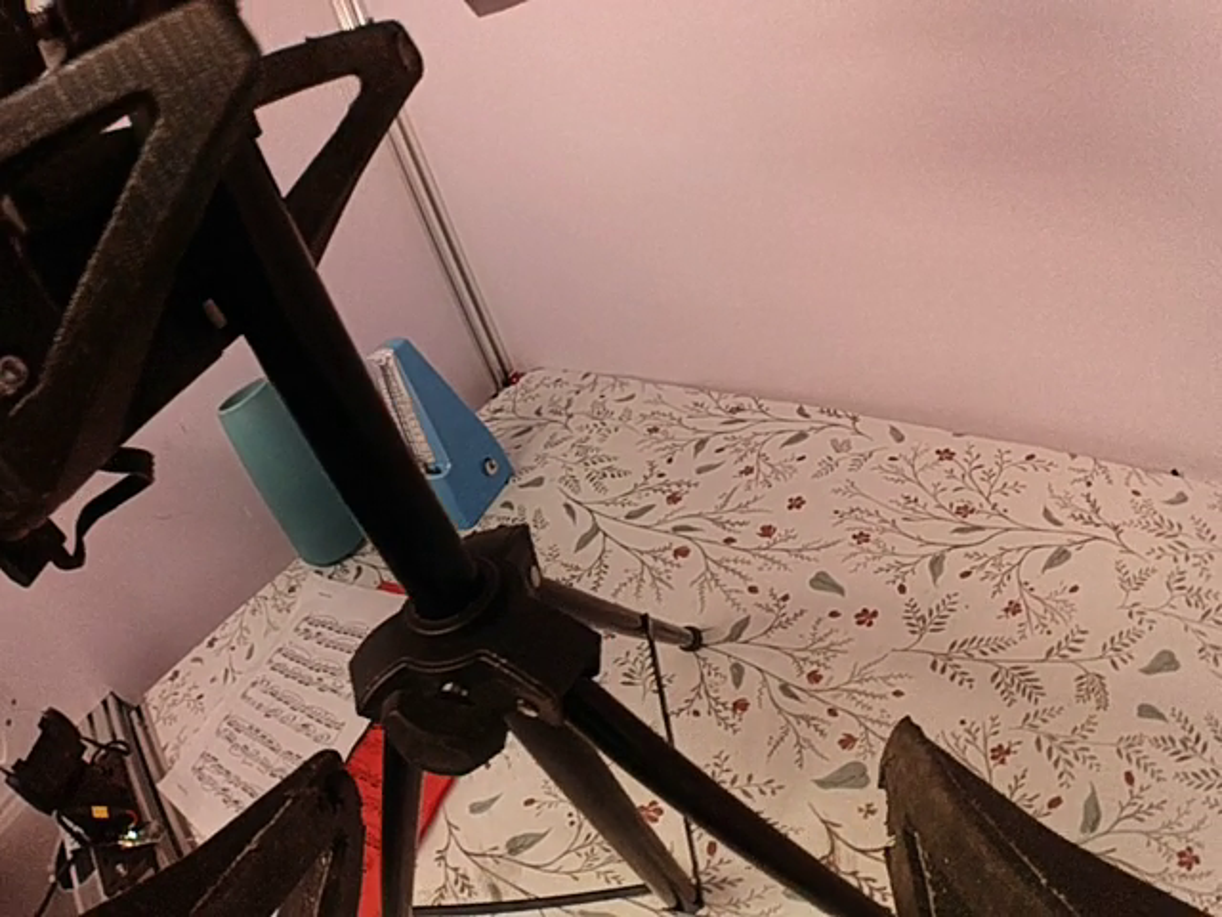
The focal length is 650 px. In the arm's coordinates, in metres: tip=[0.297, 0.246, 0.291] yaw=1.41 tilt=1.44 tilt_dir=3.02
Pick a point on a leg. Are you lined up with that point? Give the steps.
Leg: pixel (562, 753)
Spot straight below the gripper: below the picture
Error right in the picture: about -0.039 m
Error up in the picture: about 0.052 m
Picture right, in the arm's axes = (cos(yaw), sin(yaw)) = (cos(1.41), sin(1.41)) = (0.160, 0.987)
Picture up, in the arm's axes = (-sin(yaw), cos(yaw)) = (-0.987, 0.160)
Move = error right * picture right + error up * picture up = -0.039 * (0.160, 0.987) + 0.052 * (-0.987, 0.160) = (-0.058, -0.030) m
Goal = tip + move = (0.297, 0.246) + (-0.058, -0.030) = (0.239, 0.216) m
Length of the move = sqrt((-0.058)^2 + (-0.030)^2) = 0.065 m
Lined up (within 0.02 m)? 0.065 >= 0.02, so no
